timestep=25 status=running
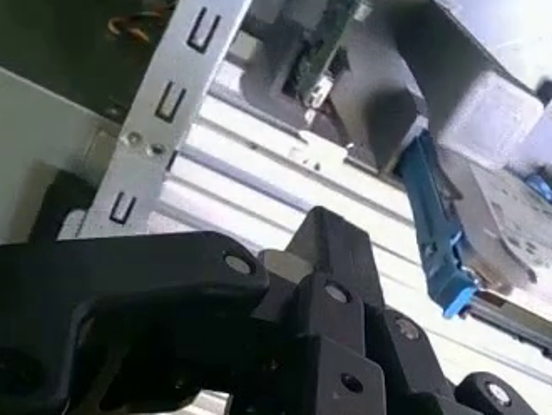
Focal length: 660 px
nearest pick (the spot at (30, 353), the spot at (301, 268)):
spot at (30, 353)
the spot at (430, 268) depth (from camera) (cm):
24.6
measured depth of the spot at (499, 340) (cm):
43.9
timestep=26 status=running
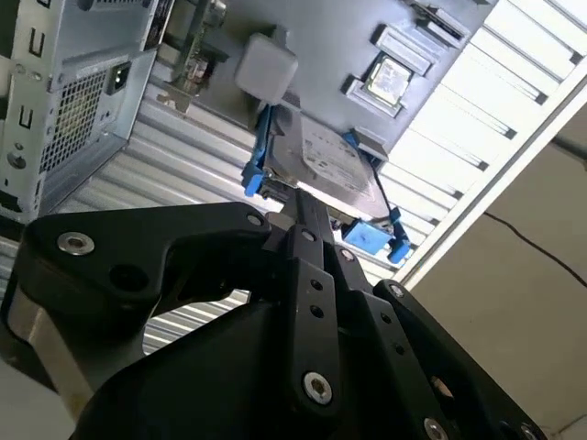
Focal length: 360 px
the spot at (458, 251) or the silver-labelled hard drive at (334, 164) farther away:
spot at (458, 251)
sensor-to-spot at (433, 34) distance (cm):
30.0
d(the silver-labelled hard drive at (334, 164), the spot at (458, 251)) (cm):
136.6
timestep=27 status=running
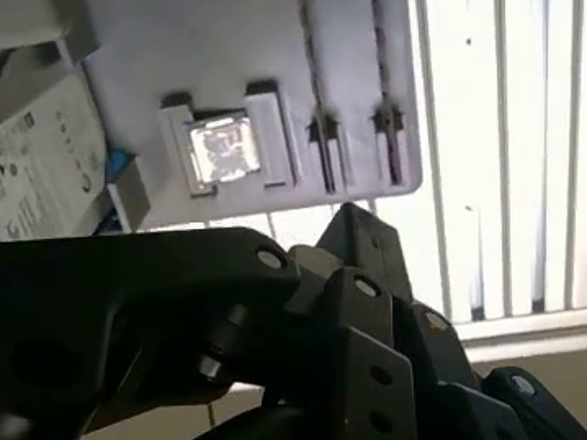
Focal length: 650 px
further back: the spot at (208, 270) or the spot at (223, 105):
spot at (223, 105)
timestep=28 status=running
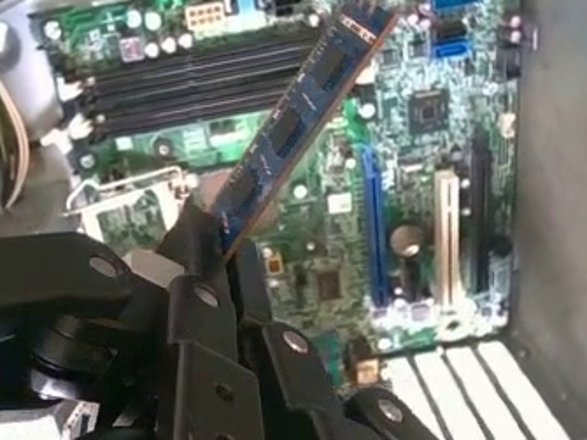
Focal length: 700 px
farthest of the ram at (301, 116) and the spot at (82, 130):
spot at (82, 130)
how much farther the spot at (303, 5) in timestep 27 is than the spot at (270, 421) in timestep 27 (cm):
24.7
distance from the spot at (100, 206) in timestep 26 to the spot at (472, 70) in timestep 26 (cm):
40.7
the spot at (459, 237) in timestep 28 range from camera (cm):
43.0
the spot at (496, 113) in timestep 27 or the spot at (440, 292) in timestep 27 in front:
spot at (496, 113) in timestep 27
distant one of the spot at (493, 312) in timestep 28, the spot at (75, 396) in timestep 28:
spot at (493, 312) in timestep 28
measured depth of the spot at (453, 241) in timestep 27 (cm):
39.8
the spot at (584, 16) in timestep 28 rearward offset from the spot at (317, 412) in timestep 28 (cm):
22.1
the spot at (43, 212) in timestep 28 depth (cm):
35.9
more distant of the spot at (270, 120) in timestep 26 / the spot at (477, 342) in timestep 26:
spot at (477, 342) in timestep 26
